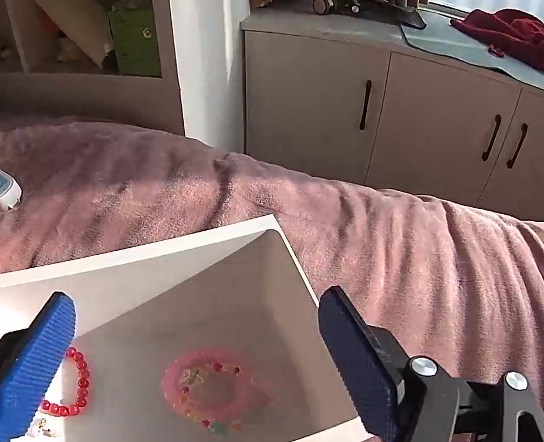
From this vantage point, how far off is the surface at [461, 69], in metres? 0.701 metres
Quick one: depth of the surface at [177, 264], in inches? 10.7 inches
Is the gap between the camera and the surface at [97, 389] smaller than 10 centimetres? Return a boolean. false
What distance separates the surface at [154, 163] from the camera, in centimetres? 47.6 centimetres
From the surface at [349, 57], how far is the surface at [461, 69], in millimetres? 274 millimetres
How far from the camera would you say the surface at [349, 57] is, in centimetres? 76.5 centimetres
